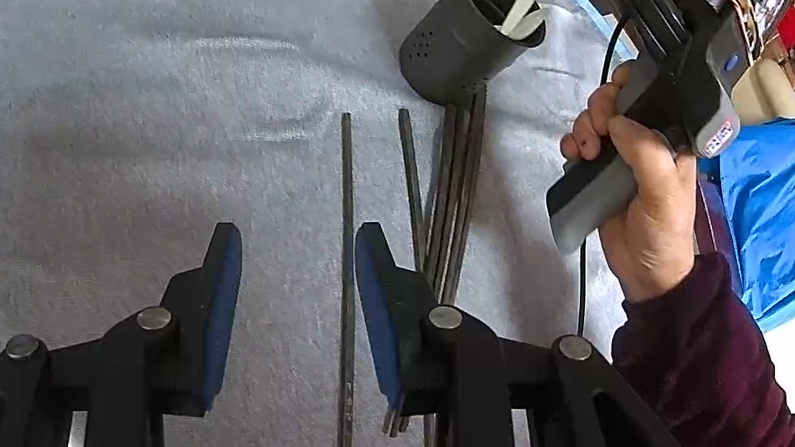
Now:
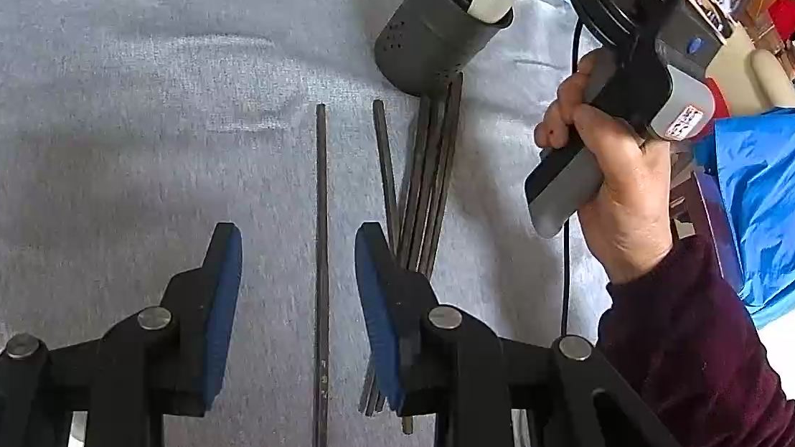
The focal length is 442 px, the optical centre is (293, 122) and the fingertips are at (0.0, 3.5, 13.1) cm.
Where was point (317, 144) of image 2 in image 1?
[342, 155]
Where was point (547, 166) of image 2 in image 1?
[573, 178]
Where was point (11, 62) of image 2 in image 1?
[18, 62]
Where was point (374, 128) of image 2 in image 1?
[400, 139]
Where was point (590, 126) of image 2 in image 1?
[627, 139]
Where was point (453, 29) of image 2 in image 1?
[482, 44]
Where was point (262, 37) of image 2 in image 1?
[286, 40]
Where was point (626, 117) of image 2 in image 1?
[661, 129]
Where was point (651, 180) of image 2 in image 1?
[682, 195]
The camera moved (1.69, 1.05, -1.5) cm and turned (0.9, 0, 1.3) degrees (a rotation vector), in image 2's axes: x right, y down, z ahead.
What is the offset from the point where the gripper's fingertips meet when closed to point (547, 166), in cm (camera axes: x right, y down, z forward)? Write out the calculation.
Same point in image 1: (573, 178)
Lens distortion: too large to triangulate
Depth by eye ≈ 24.8 cm
Right of the camera ≈ 16.3 cm
Down from the camera ≈ 2.8 cm
Offset = (right, down, depth) − fingertips = (16.3, 2.8, 24.8) − (0.0, 3.5, 13.1) = (16.3, -0.7, 11.7) cm
Between the fingers? no
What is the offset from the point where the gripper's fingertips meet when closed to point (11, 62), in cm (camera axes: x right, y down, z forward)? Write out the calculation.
Same point in image 1: (18, 62)
Lens distortion: too large to triangulate
Depth by eye ≈ 25.2 cm
Right of the camera ≈ -19.0 cm
Down from the camera ≈ -4.1 cm
Offset = (right, down, depth) − fingertips = (-19.0, -4.1, 25.2) − (0.0, 3.5, 13.1) = (-19.0, -7.6, 12.1) cm
Between the fingers? no
